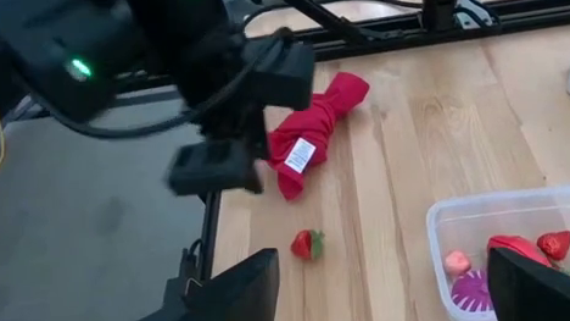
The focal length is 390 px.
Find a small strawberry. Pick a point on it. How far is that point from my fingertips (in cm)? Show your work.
Where the fingertips would meet: pixel (381, 263), depth ≈ 10.9 cm
Small strawberry: pixel (308, 241), depth ≈ 45.1 cm
Forward = object depth − fingertip depth = 45.1 − 10.9 = 34.2 cm
Right of the fingertips ≈ -5.0 cm
Down from the fingertips ≈ 3.3 cm
Straight-line distance = √(forward² + right² + down²) = √(34.2² + (-5.0)² + 3.3²) = 34.7 cm
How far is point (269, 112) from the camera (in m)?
0.623
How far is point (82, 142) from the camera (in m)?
1.866
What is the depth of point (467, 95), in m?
0.592
